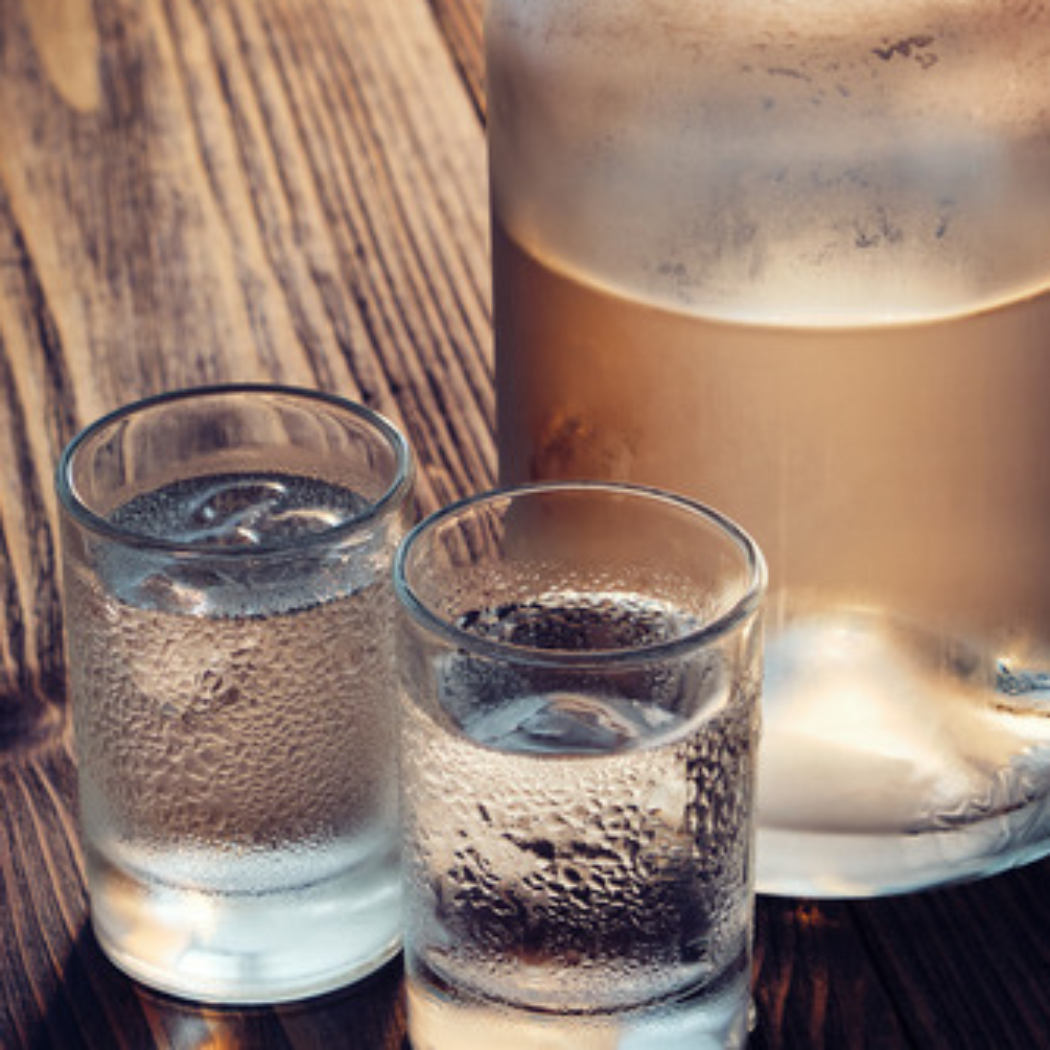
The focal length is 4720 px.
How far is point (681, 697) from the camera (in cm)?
58.3
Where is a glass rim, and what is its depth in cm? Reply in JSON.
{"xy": [587, 656], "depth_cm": 57.1}
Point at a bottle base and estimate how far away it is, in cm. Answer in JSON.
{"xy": [932, 760], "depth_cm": 64.2}
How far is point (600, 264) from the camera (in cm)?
63.2
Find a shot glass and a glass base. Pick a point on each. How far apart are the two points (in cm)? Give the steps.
Shot glass: at (233, 687), depth ≈ 61.2 cm
Glass base: at (249, 932), depth ≈ 62.8 cm
Offset across the image ≈ 3.4 cm
Depth offset = 62.8 - 61.2 = 1.6 cm
Total distance = √(offset across the image² + depth offset²) = √(3.4² + 1.6²) = 3.8 cm
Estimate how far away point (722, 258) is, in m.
0.623
